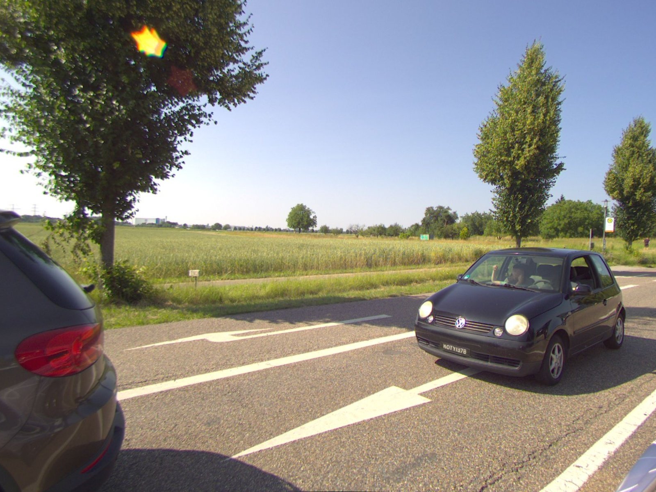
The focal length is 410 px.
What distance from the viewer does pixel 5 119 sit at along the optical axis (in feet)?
25.7

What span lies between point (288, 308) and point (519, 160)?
15.0 m

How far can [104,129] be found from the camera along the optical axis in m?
7.50

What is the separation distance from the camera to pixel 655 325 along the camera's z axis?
289 inches

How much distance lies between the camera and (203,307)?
872 cm

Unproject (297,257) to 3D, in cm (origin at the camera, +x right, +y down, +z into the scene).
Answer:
(-142, 51, 1887)

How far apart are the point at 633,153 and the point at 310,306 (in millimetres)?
35339

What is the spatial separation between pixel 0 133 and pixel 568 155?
822 inches

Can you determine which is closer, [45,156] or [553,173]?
[45,156]

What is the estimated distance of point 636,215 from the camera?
32.5 m

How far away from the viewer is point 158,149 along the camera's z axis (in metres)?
8.90

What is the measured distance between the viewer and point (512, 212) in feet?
67.2

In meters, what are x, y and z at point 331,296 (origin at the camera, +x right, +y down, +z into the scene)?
(0.11, 1.29, 10.78)

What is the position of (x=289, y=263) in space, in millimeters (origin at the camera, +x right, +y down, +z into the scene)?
(-1728, 786, 18576)

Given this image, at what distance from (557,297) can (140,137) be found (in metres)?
8.32

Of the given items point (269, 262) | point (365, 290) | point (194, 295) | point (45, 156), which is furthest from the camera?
point (269, 262)

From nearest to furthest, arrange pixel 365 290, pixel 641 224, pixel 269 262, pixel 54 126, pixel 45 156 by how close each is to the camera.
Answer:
pixel 54 126 → pixel 45 156 → pixel 365 290 → pixel 269 262 → pixel 641 224

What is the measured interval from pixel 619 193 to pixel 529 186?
698 inches

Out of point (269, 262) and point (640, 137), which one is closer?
point (269, 262)

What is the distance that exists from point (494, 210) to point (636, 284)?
8101 millimetres

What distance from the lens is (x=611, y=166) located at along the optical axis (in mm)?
33149

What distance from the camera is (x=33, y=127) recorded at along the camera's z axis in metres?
8.13

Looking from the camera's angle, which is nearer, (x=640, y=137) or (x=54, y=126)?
(x=54, y=126)
